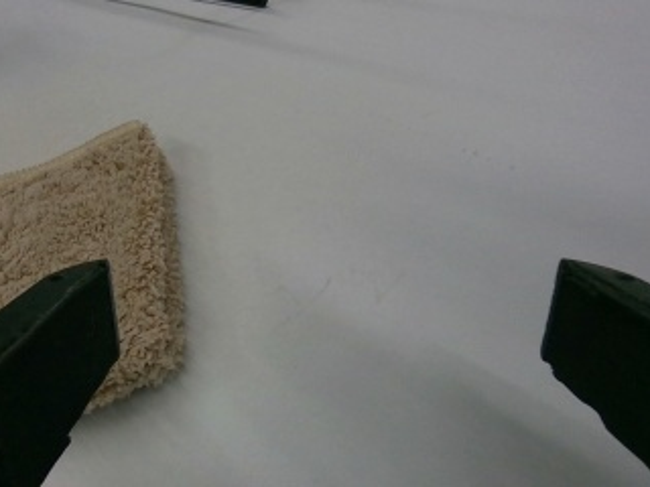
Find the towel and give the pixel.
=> (11, 264)
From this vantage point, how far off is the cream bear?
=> No cream bear in this image
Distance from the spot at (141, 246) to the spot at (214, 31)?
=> 7.3 inches
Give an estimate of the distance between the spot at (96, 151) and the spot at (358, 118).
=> 4.7 inches
